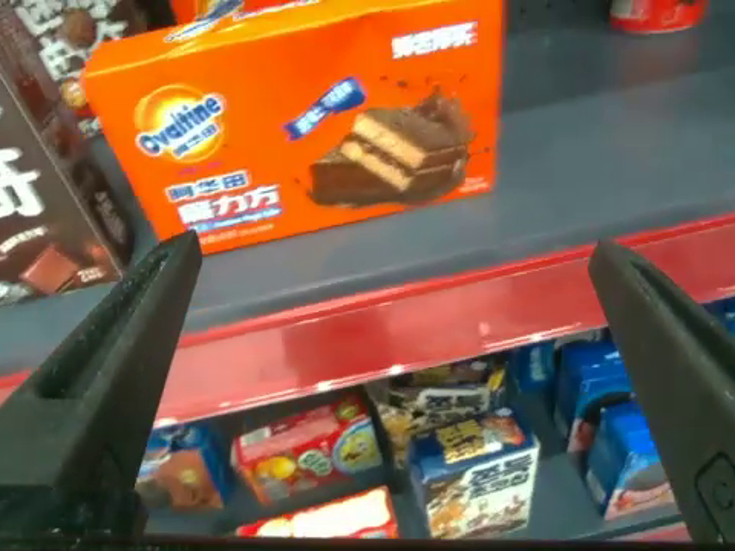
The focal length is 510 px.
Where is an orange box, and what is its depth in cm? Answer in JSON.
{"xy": [299, 114], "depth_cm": 22.3}
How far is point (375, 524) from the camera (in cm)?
47.5
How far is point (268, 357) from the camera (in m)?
0.230
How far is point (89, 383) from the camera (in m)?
0.080
